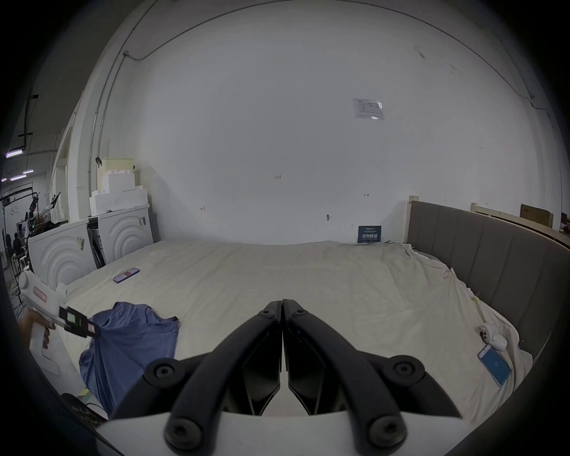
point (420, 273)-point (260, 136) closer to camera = point (420, 273)
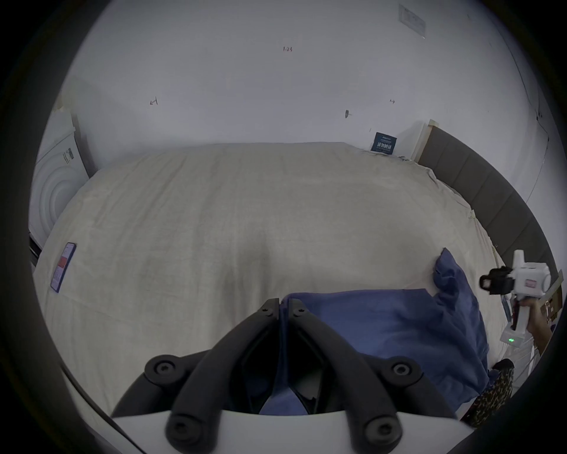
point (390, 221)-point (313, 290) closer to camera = point (313, 290)
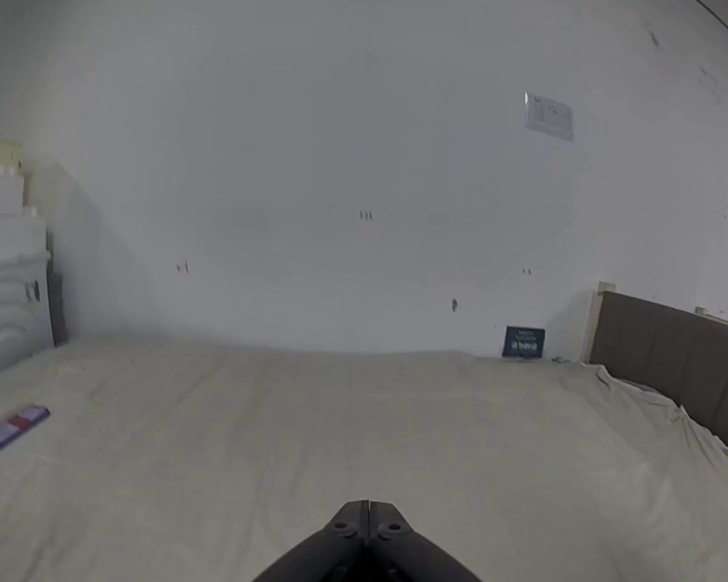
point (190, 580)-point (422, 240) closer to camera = point (190, 580)
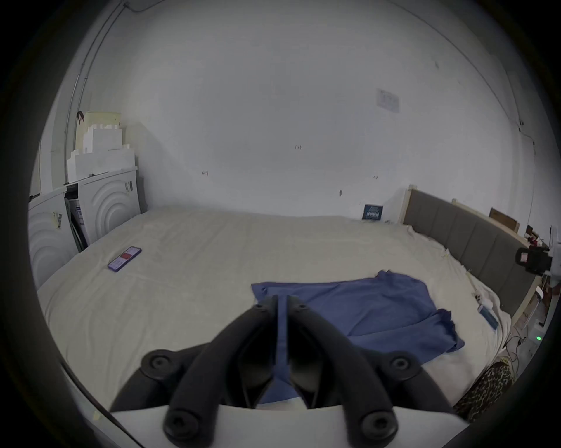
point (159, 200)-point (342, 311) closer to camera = point (342, 311)
